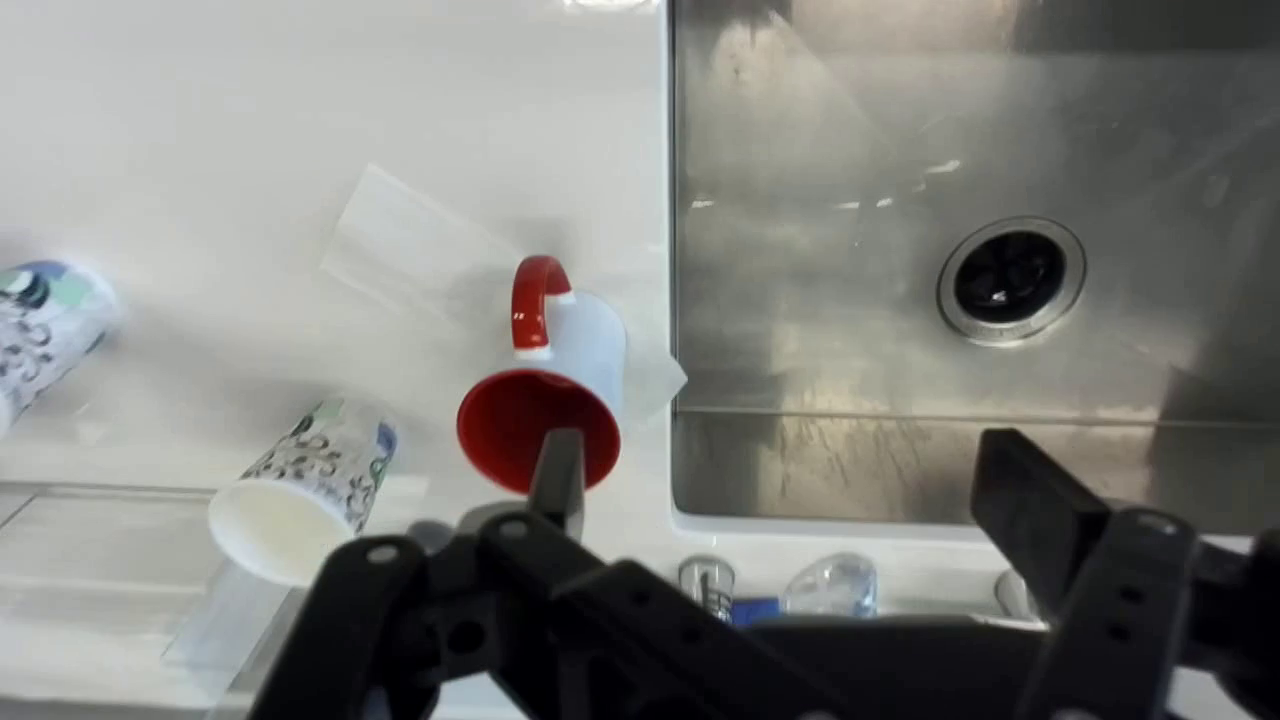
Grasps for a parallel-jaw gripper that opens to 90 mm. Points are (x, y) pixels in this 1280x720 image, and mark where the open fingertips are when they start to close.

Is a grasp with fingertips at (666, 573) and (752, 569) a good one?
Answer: Yes

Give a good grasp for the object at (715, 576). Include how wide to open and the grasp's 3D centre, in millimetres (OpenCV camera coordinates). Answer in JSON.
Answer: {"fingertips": [[675, 577], [744, 572]], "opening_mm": 53, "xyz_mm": [51, 162, 564]}

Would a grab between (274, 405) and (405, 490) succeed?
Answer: No

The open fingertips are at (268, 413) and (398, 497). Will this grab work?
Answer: No

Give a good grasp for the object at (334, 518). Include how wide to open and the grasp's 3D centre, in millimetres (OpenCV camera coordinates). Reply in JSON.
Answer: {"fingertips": [[221, 464], [345, 544]], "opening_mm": 90, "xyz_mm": [-226, 89, 463]}

